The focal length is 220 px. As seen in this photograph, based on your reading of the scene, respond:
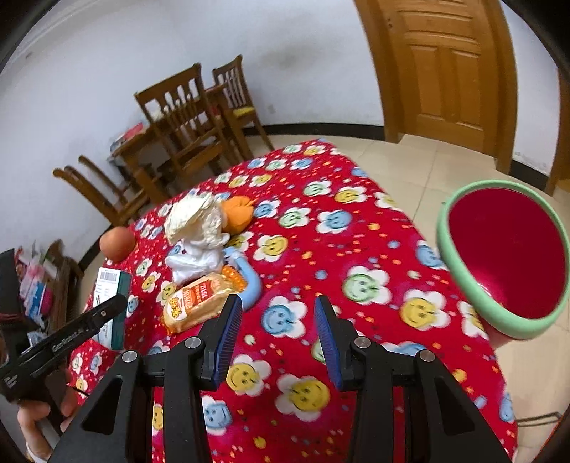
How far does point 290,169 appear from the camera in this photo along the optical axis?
1.142 feet

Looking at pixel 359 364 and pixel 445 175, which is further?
pixel 445 175

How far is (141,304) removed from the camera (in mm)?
249

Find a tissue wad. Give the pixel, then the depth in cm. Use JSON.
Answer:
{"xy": [198, 217], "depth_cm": 20.4}

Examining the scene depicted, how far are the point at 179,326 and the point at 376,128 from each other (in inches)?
68.03

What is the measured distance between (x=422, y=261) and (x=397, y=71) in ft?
5.52

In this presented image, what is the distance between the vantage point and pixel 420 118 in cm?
119.9

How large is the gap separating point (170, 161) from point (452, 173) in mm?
1804

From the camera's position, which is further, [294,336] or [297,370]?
[294,336]

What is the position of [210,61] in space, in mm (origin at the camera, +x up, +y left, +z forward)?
(2030, 776, 1729)

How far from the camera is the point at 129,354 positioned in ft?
0.20

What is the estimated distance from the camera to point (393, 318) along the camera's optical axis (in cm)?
14.5

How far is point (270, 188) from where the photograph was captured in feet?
1.07

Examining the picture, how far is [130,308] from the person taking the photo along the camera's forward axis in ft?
0.82

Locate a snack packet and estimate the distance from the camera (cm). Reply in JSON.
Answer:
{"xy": [200, 303], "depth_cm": 19.4}

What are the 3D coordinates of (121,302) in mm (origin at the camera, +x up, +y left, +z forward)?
(-60, 161, 176)

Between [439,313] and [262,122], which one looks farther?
[262,122]

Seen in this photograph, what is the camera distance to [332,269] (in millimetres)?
193

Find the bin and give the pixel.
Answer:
[506,256]

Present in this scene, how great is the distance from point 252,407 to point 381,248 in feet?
0.57
